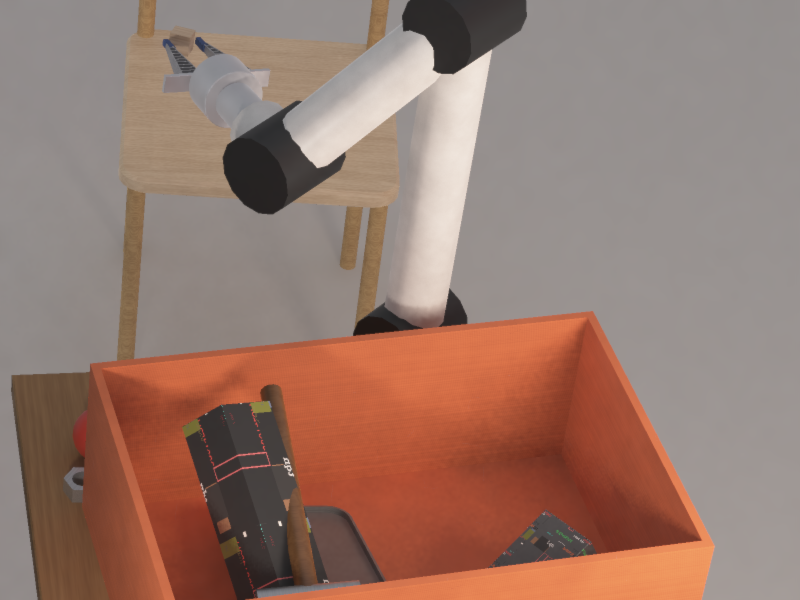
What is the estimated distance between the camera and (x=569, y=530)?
3.304 metres

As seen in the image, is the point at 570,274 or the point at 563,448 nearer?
the point at 563,448

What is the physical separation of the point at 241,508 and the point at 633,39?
2857 mm

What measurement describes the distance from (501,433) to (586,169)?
6.610 feet

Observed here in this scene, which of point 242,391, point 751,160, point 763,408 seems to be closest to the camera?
point 242,391

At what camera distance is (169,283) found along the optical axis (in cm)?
511.7

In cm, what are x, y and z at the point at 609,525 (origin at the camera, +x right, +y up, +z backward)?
(24.5, -26.4, -346.3)

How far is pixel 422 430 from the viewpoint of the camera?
3.508m

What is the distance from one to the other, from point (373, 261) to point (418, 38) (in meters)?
1.495

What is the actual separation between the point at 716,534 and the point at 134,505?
182.5 cm

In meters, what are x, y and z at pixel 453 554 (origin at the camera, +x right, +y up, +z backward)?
(0.062, -0.296, -3.445)

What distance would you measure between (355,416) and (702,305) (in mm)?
1870

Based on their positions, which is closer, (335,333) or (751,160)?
(335,333)

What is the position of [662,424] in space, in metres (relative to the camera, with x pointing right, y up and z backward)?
(0.441, -0.209, -4.971)

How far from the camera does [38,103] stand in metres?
5.483

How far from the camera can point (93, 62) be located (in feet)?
18.383

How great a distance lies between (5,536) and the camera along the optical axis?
459.4 cm

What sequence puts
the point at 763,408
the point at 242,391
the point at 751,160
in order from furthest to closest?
the point at 751,160 → the point at 763,408 → the point at 242,391

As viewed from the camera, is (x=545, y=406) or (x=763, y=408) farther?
(x=763, y=408)

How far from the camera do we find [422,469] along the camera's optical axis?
355.0cm

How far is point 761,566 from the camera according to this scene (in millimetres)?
4729

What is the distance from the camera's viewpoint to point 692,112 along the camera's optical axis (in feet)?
18.674

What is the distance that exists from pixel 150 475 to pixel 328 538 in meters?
0.219
